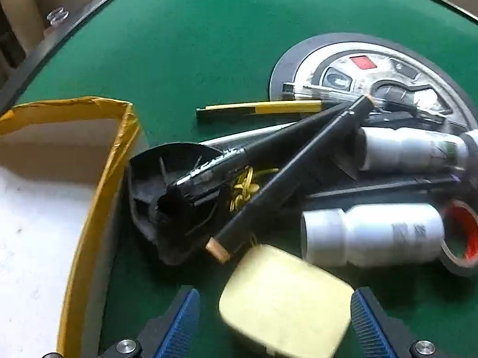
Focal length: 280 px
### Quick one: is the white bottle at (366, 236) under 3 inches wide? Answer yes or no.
yes

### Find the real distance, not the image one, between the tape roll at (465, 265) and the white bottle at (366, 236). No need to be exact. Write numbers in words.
three inches

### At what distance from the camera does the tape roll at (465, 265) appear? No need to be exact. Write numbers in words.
six inches

